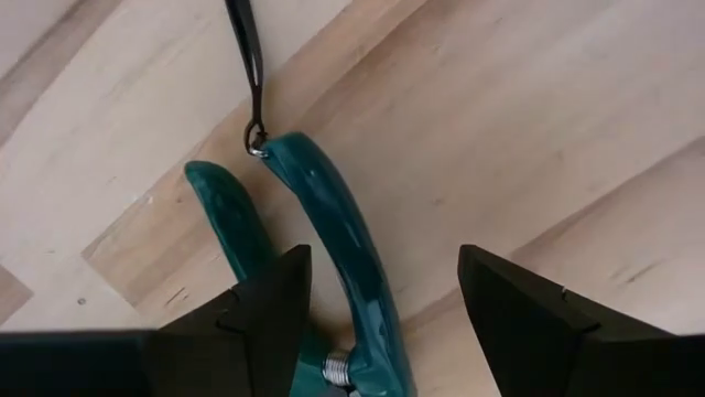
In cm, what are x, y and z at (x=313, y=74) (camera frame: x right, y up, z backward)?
(-1.3, 3.9, -10.9)

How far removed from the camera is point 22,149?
122mm

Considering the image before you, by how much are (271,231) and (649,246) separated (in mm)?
128

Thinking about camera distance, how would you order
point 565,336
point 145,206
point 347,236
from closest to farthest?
point 565,336 < point 347,236 < point 145,206

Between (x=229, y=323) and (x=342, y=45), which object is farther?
(x=342, y=45)

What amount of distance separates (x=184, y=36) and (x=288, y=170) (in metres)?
0.055

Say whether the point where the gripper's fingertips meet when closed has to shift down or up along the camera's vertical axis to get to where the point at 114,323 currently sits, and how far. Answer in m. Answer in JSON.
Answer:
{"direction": "down", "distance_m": 0.030}

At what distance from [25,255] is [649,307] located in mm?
230

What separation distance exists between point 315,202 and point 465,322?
2.97 inches

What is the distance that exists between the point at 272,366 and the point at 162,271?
3.26 inches

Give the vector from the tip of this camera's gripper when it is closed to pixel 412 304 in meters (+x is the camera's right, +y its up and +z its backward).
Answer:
(0.011, -0.018, -0.021)

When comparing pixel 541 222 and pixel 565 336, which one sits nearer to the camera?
pixel 565 336

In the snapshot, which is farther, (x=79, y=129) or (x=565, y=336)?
(x=79, y=129)

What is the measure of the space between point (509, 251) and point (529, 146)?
0.119 ft

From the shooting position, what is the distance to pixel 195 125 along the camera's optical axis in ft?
0.380

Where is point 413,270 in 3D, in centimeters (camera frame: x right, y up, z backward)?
(2.0, -2.4, -12.6)

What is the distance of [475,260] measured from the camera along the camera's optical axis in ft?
0.305

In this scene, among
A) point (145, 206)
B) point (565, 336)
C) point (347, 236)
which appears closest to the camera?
point (565, 336)

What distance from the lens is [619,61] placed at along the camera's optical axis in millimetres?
102

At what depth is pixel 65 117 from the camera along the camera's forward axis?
118 mm

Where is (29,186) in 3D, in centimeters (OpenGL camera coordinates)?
(-11.7, 0.5, -12.6)

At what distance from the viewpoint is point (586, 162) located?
0.111 metres

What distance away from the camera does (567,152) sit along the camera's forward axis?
4.36 inches

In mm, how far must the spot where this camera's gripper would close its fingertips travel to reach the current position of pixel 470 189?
37

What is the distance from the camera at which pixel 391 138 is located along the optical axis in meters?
0.113

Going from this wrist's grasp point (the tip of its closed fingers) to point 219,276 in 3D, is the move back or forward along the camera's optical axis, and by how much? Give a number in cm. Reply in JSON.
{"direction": "forward", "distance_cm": 2.2}

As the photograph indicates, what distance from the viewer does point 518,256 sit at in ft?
0.400
